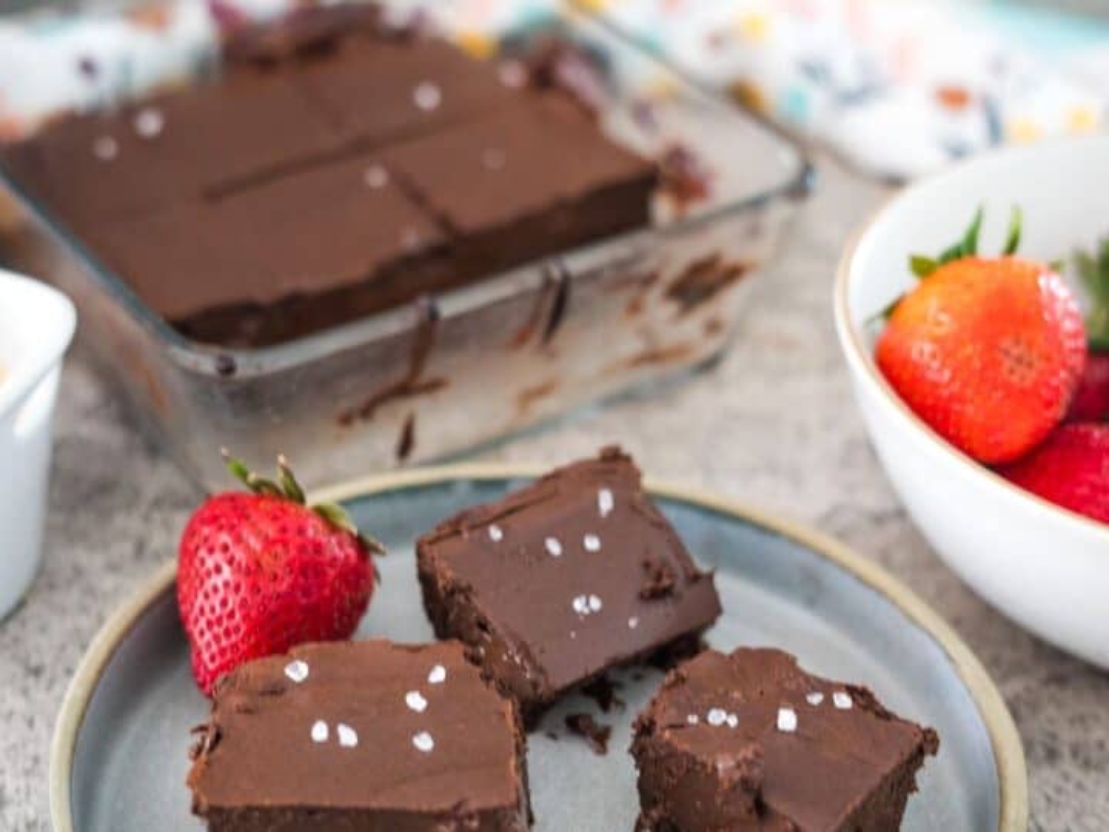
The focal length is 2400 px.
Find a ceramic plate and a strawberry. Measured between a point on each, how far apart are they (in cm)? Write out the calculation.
Ceramic plate: at (567, 775), depth: about 43.5 cm
Strawberry: at (986, 347), depth: about 45.9 cm
Gap in the image plane: about 11.2 cm
Depth gap = 45.9 - 43.5 = 2.4 cm
Straight-line distance = sqrt(gap in the image plane^2 + depth gap^2) = sqrt(11.2^2 + 2.4^2) = 11.5 cm
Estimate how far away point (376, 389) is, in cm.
49.9
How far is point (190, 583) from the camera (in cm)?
44.0
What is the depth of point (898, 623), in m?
0.451
